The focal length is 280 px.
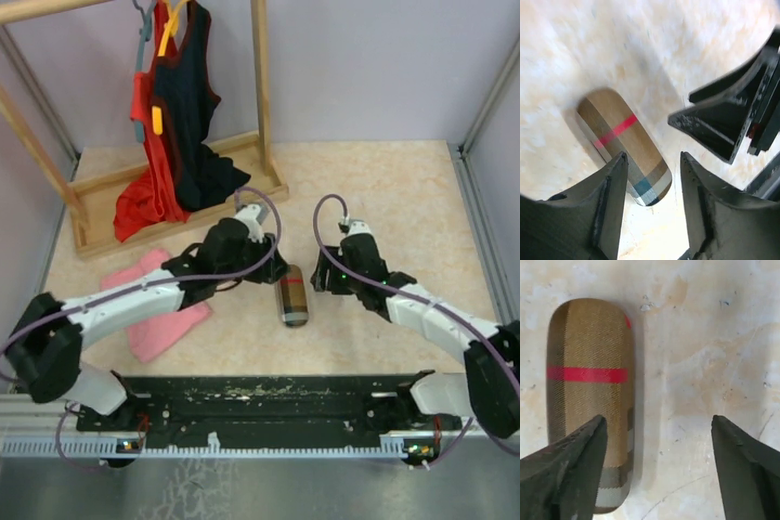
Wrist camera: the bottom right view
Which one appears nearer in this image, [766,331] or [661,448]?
[766,331]

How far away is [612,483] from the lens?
203mm

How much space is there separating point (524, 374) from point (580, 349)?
0.324 feet

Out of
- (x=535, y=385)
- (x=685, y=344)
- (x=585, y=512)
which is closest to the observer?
(x=585, y=512)

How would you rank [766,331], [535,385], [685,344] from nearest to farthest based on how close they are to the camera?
[766,331], [685,344], [535,385]

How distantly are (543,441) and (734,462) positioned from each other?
20.7 centimetres

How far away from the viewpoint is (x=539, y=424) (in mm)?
263

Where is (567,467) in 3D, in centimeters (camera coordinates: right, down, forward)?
(-2.5, 2.3, 8.8)

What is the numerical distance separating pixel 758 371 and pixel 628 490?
5.10 inches

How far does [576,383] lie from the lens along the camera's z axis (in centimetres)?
19.3

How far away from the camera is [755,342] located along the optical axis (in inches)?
7.13

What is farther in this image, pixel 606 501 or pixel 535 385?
pixel 535 385

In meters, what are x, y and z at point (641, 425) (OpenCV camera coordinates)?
(-0.006, 0.027, 0.222)

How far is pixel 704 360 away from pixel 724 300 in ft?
0.14

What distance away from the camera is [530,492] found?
0.06 meters

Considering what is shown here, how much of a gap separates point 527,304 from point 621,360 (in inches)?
4.62

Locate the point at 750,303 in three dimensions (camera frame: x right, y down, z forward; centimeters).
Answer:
(6.6, -5.7, 17.9)

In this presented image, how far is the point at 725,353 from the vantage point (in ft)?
0.62

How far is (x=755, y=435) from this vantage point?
0.621ft

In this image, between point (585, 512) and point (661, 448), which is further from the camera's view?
point (661, 448)

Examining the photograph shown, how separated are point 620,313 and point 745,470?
141 mm

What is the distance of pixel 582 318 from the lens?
0.19 meters

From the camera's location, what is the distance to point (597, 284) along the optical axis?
8.68 inches
